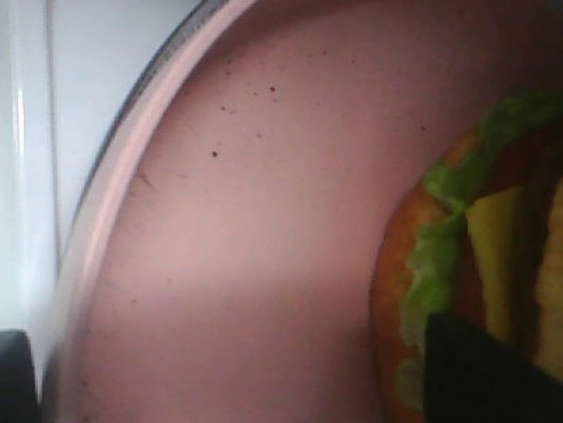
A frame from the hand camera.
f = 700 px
(1) Give the depth of the spot at (x=457, y=16) relative to the camera. Measure in inches. Round it. Just the number.
Solution: 8
(2) Between the spot at (x=509, y=210) and the spot at (x=193, y=42), which is nearer the lens?
Solution: spot at (x=193, y=42)
(3) From where this photo was taken, how far away is the spot at (x=192, y=412)? Measure in inches. Round it. Just the number.
Solution: 6
